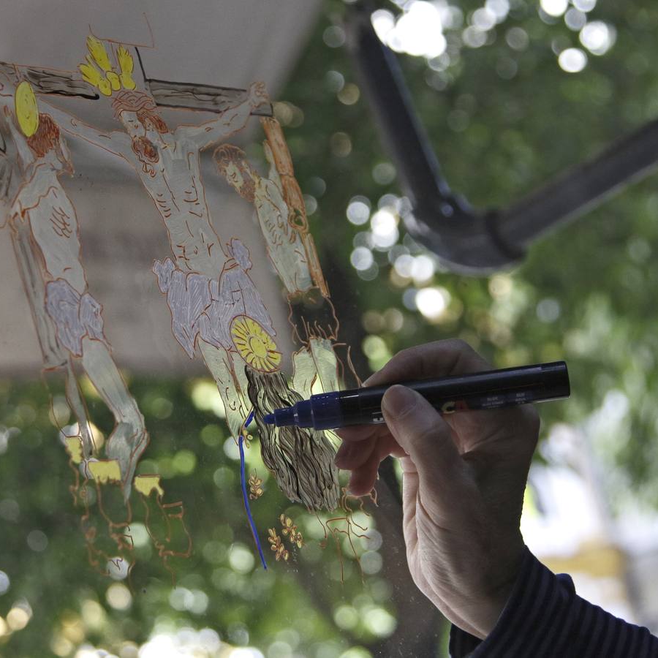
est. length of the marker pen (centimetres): 13.5
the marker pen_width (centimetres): 1.4
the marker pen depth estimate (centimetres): 64.7
